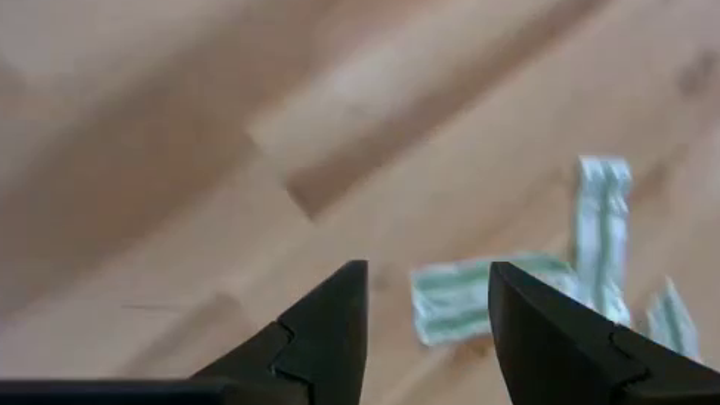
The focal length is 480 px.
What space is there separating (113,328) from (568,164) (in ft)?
0.685

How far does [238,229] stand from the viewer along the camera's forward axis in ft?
0.598

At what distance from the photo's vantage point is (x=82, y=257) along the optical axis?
166 millimetres

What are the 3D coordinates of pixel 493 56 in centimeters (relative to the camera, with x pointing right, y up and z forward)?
(5.9, 6.5, 21.0)

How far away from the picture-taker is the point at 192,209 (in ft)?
0.577

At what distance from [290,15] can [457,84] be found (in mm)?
75

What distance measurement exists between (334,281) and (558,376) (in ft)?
0.135

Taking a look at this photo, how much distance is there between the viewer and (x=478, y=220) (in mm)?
217

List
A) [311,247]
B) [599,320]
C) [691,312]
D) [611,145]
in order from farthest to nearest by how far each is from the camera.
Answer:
[691,312], [611,145], [311,247], [599,320]

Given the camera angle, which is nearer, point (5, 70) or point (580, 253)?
point (5, 70)

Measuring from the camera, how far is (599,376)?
0.058 metres

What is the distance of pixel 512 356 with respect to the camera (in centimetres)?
8.5

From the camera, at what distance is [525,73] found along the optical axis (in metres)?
0.217

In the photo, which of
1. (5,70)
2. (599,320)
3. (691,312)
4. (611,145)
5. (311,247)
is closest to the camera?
(599,320)

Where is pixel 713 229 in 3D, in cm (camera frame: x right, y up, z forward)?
(21.3, -1.6, 27.5)

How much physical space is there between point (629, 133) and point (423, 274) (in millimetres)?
135

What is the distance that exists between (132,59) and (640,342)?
0.166 m

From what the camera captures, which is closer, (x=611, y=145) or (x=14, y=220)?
(x=14, y=220)

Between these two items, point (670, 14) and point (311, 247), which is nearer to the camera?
point (311, 247)

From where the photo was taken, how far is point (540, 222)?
0.229 meters

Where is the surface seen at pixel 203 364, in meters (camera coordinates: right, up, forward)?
(-0.059, -0.061, 0.184)

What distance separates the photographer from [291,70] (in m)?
0.181

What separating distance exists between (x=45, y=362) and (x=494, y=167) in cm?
18.9
